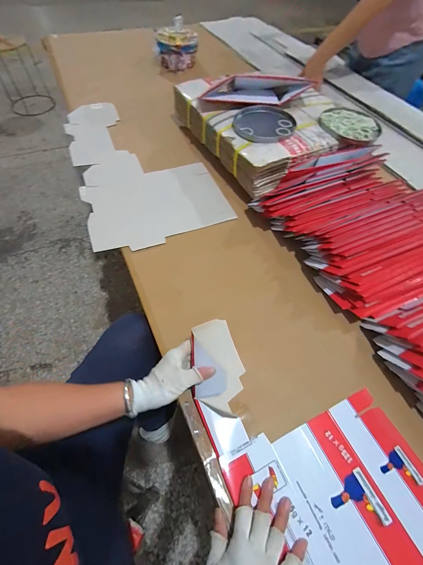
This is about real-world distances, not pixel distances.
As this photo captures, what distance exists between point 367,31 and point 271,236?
110.9 centimetres

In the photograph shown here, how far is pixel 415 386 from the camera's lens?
0.45 meters

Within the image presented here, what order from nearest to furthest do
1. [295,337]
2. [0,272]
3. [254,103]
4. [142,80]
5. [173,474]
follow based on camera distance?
[295,337] < [254,103] < [173,474] < [142,80] < [0,272]

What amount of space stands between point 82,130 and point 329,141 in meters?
0.80

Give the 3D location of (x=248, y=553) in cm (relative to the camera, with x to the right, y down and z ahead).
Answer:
(4.6, 34.2, 33.4)

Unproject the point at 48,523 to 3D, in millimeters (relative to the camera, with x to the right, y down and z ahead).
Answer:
(-137, 202, 222)

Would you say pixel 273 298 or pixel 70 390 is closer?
pixel 70 390

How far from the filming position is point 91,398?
384 mm

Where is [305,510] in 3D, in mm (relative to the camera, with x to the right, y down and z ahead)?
(135, 329, 383)

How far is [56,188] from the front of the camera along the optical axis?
5.958 ft

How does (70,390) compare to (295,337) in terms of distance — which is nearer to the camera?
(70,390)

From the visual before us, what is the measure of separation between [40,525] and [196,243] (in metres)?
0.54

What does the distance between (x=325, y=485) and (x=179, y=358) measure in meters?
0.29

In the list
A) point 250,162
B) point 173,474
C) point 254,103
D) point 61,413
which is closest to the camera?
point 61,413

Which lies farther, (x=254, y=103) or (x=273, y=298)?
(x=254, y=103)

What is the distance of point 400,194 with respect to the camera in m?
0.65

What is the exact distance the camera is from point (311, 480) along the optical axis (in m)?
0.40

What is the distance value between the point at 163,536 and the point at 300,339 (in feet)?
2.93

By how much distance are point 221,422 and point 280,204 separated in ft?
1.59

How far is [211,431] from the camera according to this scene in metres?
0.43

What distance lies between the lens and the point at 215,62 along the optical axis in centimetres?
123.3

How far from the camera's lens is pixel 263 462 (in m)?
0.41

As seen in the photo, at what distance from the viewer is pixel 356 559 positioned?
359mm
